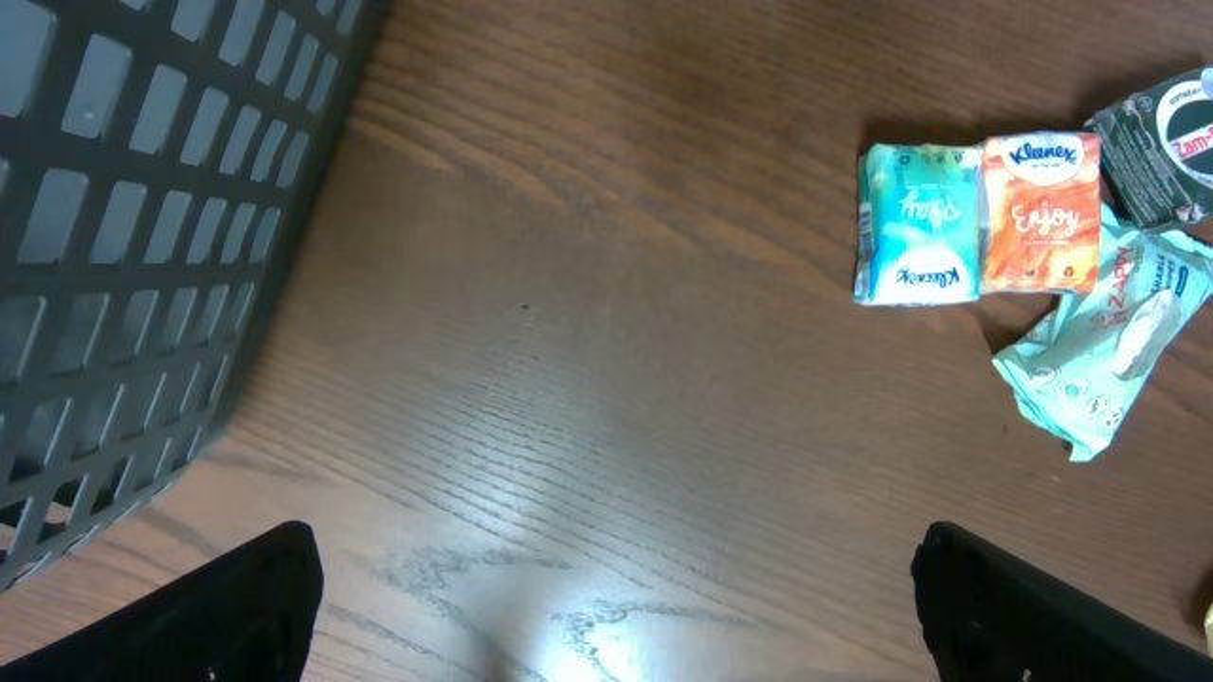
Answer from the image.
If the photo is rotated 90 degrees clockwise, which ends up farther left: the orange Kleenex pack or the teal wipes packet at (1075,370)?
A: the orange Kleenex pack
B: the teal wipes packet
B: the teal wipes packet
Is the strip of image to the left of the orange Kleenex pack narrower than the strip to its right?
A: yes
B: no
B: no
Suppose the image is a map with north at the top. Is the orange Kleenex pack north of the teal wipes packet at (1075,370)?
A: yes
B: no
A: yes
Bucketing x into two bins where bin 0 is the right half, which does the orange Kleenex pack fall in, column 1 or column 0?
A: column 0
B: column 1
A: column 0
